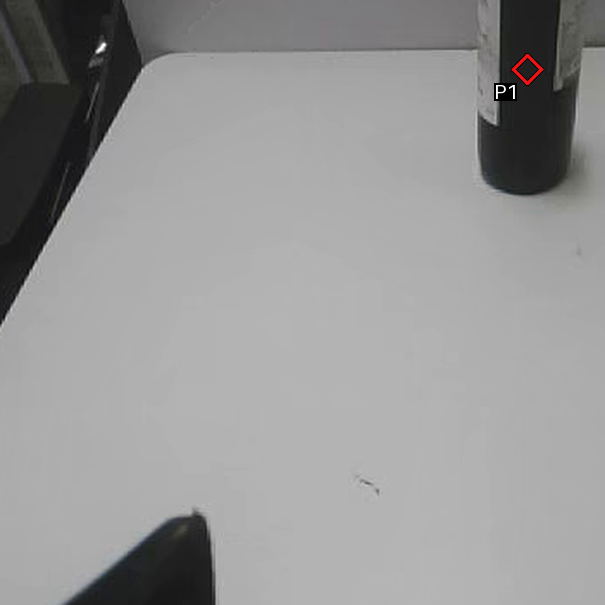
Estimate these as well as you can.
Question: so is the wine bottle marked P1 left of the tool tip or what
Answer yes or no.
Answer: No.

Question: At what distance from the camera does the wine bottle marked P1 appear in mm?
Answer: 464 mm.

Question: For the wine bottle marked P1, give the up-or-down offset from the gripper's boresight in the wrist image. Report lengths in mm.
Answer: Up 56 mm.

